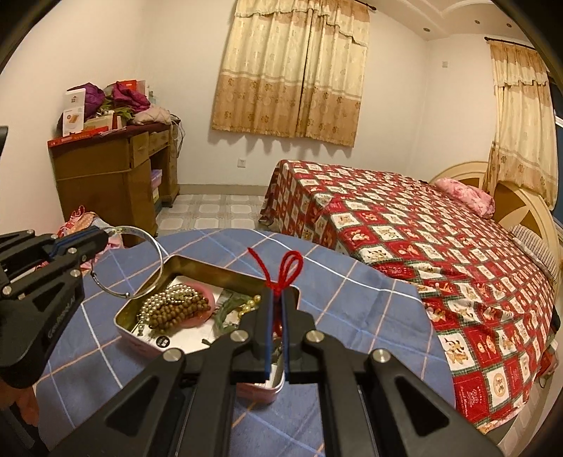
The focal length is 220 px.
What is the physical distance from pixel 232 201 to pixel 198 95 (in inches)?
45.13

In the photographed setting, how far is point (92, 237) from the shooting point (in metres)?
0.12

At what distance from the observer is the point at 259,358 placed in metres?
0.07

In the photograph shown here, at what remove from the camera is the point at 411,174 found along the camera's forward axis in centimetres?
234.2

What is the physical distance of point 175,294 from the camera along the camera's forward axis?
0.26m

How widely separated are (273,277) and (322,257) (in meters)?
0.11

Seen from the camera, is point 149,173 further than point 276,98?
No

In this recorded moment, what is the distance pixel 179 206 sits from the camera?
187.3 cm

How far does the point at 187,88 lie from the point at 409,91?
2.58 meters

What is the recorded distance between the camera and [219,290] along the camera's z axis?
314mm

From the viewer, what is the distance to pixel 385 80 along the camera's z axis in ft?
5.78

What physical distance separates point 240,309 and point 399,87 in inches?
115.48

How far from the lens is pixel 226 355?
65 millimetres

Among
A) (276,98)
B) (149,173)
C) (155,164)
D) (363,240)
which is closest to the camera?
(363,240)

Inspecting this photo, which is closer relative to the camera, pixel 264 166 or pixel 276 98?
pixel 276 98

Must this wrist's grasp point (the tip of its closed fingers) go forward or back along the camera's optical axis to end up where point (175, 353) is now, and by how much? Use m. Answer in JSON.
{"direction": "back", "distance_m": 0.067}

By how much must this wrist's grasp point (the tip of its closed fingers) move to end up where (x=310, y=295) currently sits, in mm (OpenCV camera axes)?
(55, 52, 205)

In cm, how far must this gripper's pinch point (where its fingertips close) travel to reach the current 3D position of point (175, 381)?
8.5

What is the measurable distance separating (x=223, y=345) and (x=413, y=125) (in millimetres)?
3116

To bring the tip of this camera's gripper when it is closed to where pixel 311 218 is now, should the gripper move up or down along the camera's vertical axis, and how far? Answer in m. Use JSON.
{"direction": "up", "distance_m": 0.121}

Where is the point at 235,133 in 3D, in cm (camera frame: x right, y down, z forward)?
(-39.1, -105.8, 193.5)

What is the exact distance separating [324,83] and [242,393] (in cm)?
236.2

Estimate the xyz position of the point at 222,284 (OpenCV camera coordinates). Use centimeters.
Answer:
(-7.9, 6.8, 31.5)

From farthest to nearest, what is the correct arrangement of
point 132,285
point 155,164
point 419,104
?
point 419,104, point 155,164, point 132,285

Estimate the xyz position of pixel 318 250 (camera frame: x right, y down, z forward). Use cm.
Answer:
(8.9, 2.1, 43.4)

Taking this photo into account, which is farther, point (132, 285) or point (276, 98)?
point (276, 98)

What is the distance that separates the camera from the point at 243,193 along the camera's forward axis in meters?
2.29
